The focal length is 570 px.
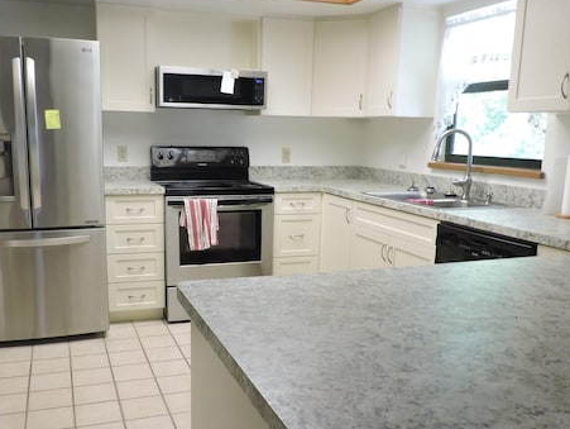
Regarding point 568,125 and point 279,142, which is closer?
point 568,125

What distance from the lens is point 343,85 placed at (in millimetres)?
4210

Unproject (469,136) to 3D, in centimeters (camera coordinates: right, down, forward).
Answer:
(106, -45, 338)

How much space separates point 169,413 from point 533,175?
2270 mm

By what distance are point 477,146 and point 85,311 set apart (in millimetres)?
2639

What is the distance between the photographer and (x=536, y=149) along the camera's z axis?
3283mm

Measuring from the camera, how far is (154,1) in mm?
3699

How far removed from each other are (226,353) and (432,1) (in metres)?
3.36

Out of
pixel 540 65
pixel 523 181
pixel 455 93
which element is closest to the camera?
pixel 540 65

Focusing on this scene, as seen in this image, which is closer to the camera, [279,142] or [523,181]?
[523,181]

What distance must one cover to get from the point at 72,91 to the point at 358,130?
7.90ft

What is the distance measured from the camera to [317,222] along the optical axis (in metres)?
4.11

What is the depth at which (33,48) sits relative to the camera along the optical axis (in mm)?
3012

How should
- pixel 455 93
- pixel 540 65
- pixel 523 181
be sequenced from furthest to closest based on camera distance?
pixel 455 93 > pixel 523 181 > pixel 540 65

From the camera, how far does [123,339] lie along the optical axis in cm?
343

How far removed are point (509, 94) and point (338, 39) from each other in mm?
1586

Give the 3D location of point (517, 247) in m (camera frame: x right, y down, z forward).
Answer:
(0.97, 0.14, 2.44)

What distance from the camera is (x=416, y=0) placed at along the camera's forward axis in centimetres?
369

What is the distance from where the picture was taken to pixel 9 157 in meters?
3.05

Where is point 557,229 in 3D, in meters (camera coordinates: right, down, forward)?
(1.15, 0.07, 2.47)

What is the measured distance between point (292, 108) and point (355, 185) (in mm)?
732

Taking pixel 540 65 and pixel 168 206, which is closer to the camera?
pixel 540 65

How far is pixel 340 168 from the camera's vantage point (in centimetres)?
473
